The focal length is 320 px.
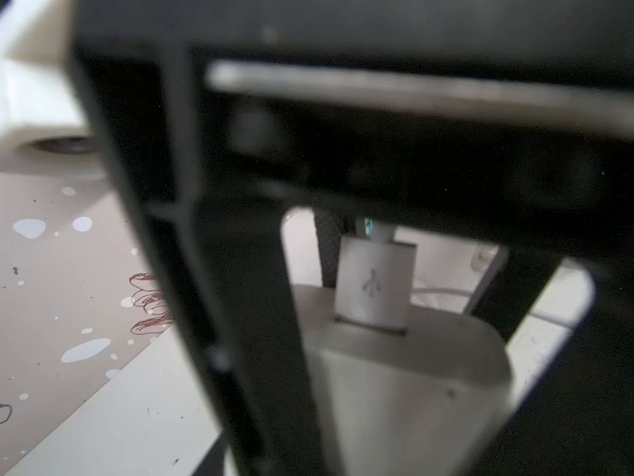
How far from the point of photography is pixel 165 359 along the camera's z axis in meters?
0.538

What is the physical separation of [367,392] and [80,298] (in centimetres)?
64.9

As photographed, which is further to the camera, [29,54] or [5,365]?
[5,365]

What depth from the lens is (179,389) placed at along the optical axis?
464mm

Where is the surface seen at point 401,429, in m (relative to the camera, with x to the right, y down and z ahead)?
(0.017, 0.035, 0.066)

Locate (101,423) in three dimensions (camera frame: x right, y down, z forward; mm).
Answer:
(-297, 240, 508)

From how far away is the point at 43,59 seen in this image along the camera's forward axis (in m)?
0.070

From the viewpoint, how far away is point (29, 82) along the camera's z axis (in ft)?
0.234

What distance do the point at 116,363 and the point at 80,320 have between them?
3.68 inches

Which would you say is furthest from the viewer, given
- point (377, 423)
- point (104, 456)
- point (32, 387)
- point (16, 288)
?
point (32, 387)

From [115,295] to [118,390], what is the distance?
144 mm

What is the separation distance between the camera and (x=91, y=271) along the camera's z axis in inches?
22.81

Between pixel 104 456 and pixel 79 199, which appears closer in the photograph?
pixel 104 456

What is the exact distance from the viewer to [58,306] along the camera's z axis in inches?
22.41

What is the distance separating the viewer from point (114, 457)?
0.439 meters

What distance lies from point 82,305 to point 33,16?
628 millimetres

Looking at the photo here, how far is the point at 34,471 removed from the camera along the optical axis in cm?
51.5
